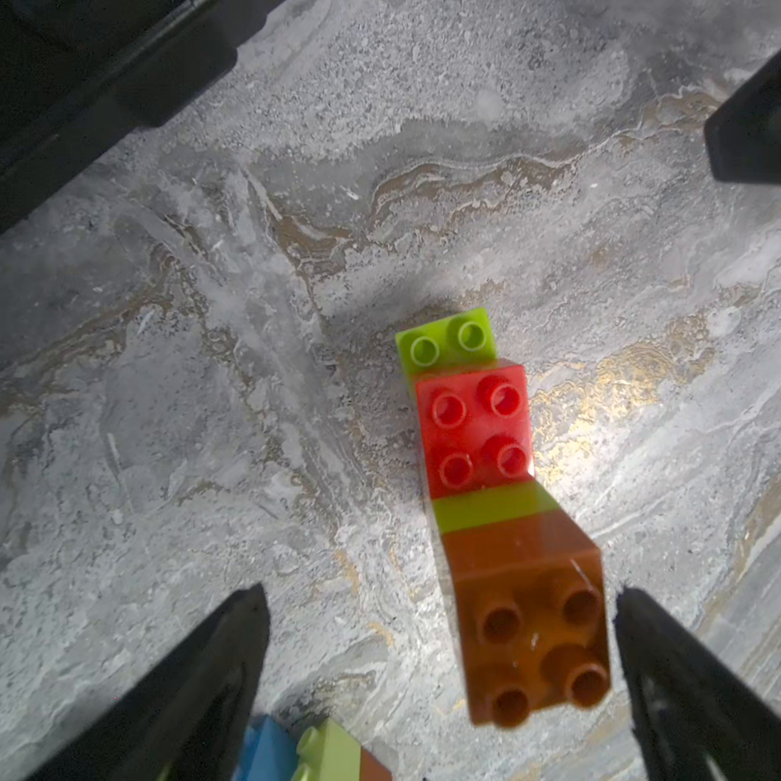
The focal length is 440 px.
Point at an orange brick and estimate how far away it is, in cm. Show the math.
Location: (526, 565)
Edges: (459, 629), (603, 607)
Size in the image = √((603 - 459)² + (629 - 607)²) = 146 px
Actual size ≈ 2.9 cm
Depth = focal length · actual size / size in the image = 440 · 2.9 / 146 = 8.7 cm
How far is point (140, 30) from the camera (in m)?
0.12
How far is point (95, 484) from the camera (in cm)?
16.8
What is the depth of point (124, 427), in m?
0.17
